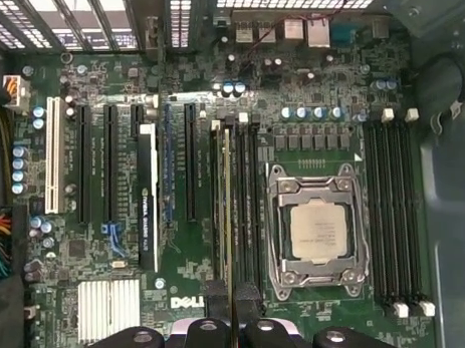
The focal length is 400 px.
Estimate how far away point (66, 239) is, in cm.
29.8
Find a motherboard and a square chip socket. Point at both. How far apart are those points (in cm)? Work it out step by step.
Motherboard: pixel (302, 151), depth ≈ 31.6 cm
Square chip socket: pixel (318, 249), depth ≈ 30.2 cm
Gap across the image ≈ 7.4 cm
Depth gap = 31.6 - 30.2 = 1.4 cm
Distance = √(gap across the image² + depth gap²) = √(7.4² + 1.4²) = 7.5 cm
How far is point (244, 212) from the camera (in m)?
0.305
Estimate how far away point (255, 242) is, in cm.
30.4
